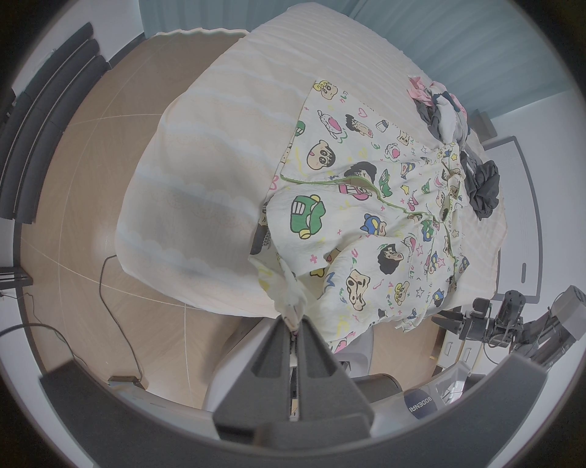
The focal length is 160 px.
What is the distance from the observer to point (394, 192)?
0.718 ft

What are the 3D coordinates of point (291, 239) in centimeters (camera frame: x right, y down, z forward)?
(-0.1, 0.5, 13.8)

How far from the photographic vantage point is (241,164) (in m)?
0.173

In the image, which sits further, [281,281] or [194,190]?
[194,190]

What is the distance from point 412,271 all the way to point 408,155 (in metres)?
0.245

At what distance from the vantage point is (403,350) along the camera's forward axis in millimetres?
812

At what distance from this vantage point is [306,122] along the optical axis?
0.674 ft

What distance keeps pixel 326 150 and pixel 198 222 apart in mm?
192

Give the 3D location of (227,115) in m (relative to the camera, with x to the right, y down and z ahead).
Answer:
(-0.088, -0.161, 0.175)

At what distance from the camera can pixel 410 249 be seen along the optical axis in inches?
9.29

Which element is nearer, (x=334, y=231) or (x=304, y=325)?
(x=304, y=325)

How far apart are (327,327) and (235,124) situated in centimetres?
24.5

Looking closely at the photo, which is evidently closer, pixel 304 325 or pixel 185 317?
pixel 304 325

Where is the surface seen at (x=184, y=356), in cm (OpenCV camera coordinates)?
(-44.1, 50.0, 46.4)

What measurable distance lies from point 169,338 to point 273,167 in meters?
0.732

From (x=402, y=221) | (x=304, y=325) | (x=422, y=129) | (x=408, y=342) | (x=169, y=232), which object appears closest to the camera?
(x=304, y=325)

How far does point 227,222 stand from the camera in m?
0.162

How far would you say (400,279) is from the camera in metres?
0.227

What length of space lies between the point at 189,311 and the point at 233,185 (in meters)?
0.576

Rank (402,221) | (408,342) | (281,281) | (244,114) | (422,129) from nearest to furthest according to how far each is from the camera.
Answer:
(281,281)
(244,114)
(402,221)
(422,129)
(408,342)

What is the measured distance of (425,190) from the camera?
270 mm

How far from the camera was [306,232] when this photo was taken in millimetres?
149

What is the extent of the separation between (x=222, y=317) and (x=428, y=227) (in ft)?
2.260
